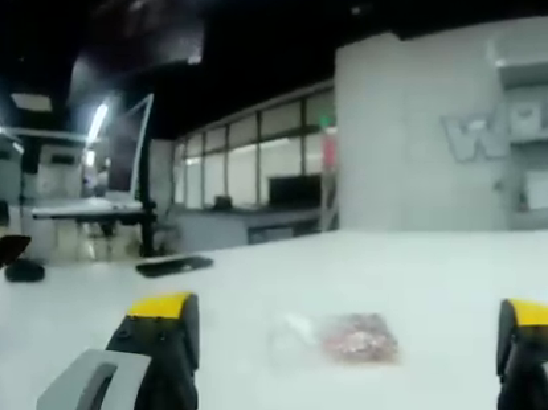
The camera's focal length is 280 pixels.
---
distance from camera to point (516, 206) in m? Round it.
~1.7 metres
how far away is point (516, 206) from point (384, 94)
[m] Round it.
~1.7 metres
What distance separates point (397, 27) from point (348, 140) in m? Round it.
~1.4 metres
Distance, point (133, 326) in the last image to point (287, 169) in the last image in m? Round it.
~4.2 metres
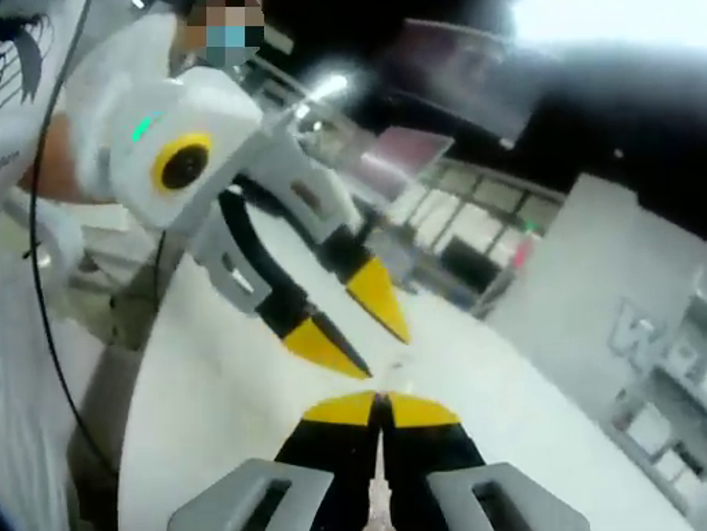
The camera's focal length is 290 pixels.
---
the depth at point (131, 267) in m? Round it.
~0.5 metres
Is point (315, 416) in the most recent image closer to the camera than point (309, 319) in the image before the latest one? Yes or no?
Yes
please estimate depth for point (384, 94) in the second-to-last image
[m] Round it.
~2.5 metres
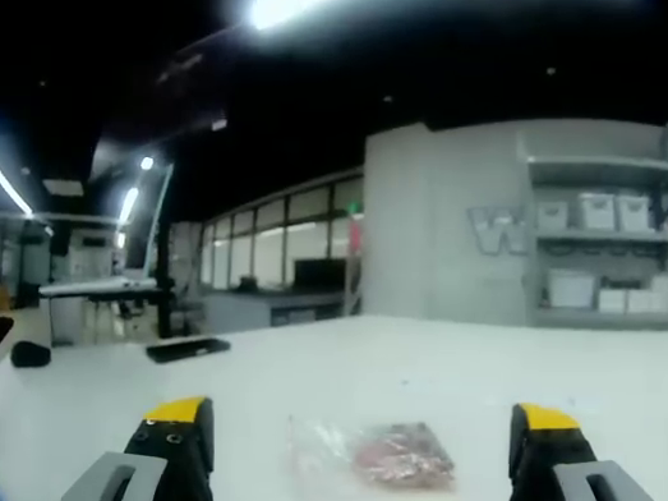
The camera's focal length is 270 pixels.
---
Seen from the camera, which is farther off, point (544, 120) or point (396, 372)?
Point (544, 120)
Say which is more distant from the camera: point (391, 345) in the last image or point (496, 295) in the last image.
Point (496, 295) in the last image
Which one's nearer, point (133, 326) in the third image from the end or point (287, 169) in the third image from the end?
Point (133, 326) in the third image from the end
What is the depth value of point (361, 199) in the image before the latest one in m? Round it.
~0.7 metres
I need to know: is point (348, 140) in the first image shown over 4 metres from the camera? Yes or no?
No
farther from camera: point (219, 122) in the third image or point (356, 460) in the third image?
Point (219, 122) in the third image
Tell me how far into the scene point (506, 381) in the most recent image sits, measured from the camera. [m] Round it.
~0.3 metres
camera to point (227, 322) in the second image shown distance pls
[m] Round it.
~0.2 metres
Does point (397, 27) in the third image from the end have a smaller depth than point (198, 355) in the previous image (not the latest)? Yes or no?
No
